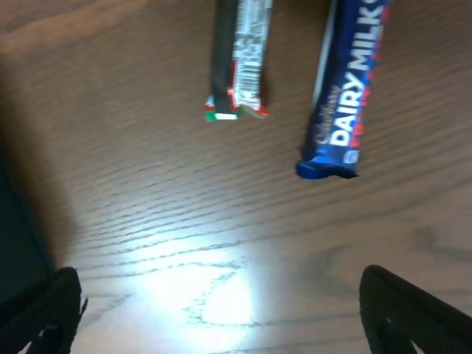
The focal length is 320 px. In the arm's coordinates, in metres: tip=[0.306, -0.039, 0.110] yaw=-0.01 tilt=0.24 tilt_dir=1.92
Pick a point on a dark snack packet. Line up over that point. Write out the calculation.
Dark snack packet: at (357, 18)
Spot straight below the gripper: (231, 189)
Error right in the image ~ 0.064 m
Error up in the image ~ 0.101 m
Image right, in the arm's axes = (cos(yaw), sin(yaw)) = (cos(-0.01), sin(-0.01)) = (1.000, -0.010)
Image up, in the arm's axes = (-sin(yaw), cos(yaw)) = (0.010, 1.000)
Move = error right * image right + error up * image up = 0.064 * (1.000, -0.010) + 0.101 * (0.010, 1.000) = (0.065, 0.100) m
New position = tip + move = (0.306, -0.039) + (0.065, 0.100) = (0.371, 0.061) m
Distance to move = sqrt(0.065**2 + 0.100**2) = 0.119 m
Lined up before the move (within 0.02 m)? 0.119 >= 0.02, so no
